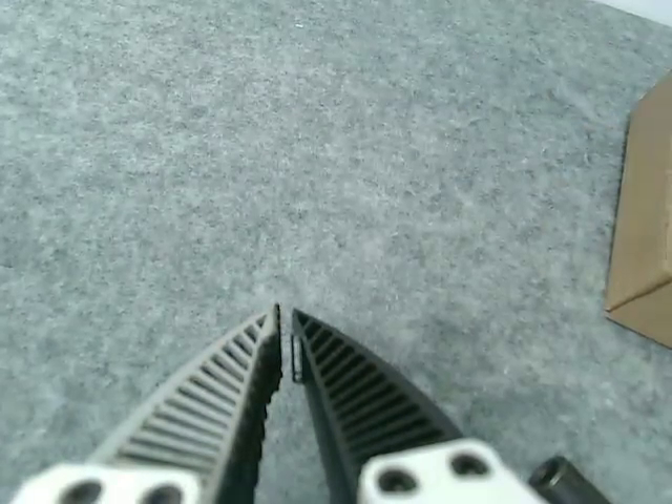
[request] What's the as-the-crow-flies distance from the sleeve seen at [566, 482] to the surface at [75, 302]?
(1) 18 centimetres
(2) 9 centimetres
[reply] 1
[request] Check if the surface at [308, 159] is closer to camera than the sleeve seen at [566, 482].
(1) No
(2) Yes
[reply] 1
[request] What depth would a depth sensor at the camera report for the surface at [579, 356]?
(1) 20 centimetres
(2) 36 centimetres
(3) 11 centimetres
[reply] 1
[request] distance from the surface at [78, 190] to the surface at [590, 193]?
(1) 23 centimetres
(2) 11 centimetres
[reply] 1
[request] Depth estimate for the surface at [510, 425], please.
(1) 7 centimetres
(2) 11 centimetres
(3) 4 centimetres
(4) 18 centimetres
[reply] 4
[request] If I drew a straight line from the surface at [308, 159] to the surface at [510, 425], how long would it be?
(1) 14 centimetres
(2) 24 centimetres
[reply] 1
